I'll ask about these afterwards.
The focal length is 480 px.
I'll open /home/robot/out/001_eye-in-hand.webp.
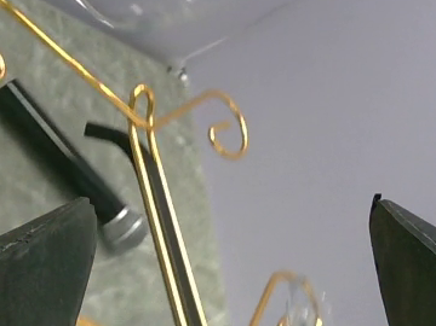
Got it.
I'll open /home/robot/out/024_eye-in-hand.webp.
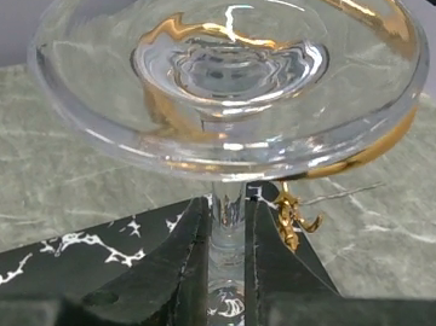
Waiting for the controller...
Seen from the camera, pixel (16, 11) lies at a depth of 549 mm.
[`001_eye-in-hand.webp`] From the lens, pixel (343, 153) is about 675 mm away.
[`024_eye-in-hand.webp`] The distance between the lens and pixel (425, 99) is 521 mm.
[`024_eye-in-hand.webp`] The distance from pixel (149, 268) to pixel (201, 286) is 11 mm.
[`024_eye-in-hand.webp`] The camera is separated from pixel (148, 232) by 376 mm.
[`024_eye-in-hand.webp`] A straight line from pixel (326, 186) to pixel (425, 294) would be 124 mm long.
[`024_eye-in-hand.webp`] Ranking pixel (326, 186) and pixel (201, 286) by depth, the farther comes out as pixel (326, 186).
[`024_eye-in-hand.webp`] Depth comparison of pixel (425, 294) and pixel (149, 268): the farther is pixel (425, 294).
